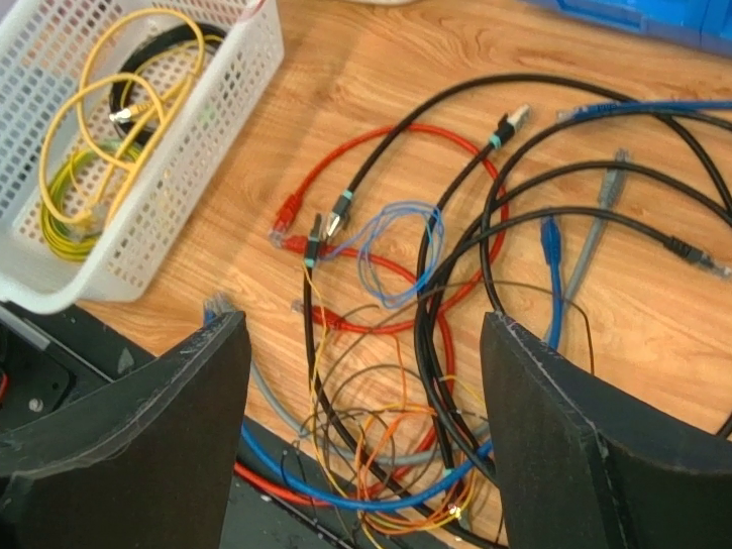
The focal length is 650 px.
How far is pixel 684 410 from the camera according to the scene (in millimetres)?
404

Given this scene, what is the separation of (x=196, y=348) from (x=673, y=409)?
0.370 metres

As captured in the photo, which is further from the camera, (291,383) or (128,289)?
(128,289)

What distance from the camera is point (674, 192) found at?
1.491 feet

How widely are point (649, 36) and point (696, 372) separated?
0.871 feet

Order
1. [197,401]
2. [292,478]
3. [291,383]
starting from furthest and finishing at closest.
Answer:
[291,383]
[292,478]
[197,401]

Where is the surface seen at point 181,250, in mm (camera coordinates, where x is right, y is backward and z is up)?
(-162, -570, 21)

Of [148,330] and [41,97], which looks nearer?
[148,330]

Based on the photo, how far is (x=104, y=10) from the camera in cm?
65.4

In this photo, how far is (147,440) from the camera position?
84 mm

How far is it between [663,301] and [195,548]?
1.299 ft

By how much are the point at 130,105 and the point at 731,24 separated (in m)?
0.528

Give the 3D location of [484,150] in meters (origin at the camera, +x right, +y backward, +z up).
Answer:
(0.090, -0.495, 0.095)

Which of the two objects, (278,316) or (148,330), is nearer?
(278,316)

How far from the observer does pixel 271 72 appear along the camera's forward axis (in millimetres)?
593

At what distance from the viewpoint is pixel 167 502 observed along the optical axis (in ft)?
0.299

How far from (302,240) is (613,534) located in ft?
1.518

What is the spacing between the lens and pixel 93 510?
0.068 meters

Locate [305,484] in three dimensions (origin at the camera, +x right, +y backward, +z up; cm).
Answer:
(-4.0, -43.7, -14.0)

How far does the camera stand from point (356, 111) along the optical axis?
0.565 meters

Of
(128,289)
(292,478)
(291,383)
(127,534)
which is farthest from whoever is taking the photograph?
(128,289)

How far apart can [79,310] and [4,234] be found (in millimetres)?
118

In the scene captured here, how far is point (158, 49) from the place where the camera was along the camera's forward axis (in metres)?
0.652
